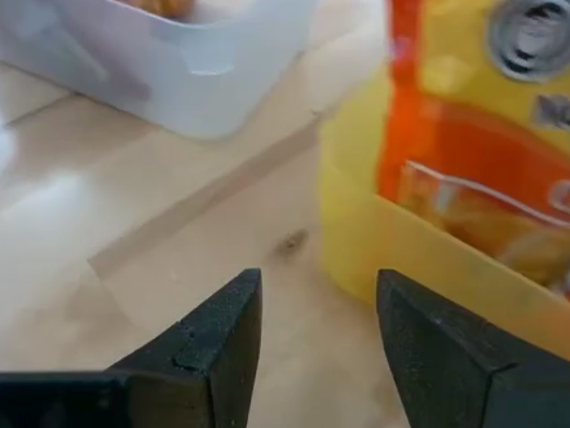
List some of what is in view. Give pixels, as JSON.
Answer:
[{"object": "yellow tray", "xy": [433, 287]}, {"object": "clear tray", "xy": [189, 66]}]

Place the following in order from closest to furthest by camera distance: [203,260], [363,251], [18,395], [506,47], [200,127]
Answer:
[18,395]
[506,47]
[363,251]
[203,260]
[200,127]

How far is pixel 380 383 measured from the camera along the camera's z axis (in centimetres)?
14.5

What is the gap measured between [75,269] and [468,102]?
0.489 feet

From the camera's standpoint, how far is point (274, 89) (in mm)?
229

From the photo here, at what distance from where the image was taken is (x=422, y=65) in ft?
0.382

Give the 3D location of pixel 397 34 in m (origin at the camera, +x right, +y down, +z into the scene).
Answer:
(0.033, -0.052, 0.121)

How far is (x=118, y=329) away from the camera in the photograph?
150 millimetres

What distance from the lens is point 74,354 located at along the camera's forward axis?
0.144 m

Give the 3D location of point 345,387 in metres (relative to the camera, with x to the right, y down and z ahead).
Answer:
(0.021, 0.060, 0.144)

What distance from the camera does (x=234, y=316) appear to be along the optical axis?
0.077m

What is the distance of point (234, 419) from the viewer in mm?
75

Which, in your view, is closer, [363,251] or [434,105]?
[434,105]

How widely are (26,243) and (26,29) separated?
0.100 metres

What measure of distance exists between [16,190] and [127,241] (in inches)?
2.29

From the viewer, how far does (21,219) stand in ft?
0.568

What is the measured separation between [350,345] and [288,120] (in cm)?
11.8

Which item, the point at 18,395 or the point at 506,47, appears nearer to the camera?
the point at 18,395
